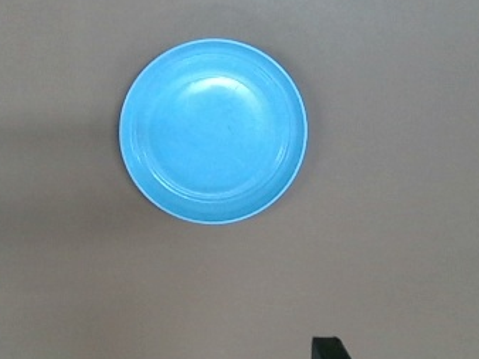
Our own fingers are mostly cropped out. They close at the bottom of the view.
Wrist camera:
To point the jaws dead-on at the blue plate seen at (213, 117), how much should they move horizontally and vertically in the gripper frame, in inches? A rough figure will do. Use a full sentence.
The gripper is lined up with the blue plate seen at (213, 117) once it moves 2 inches right and 2 inches up.
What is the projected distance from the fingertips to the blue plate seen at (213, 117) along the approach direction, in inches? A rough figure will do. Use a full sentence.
The forward offset of the blue plate seen at (213, 117) from the gripper's fingertips along the tool axis is 17 inches.
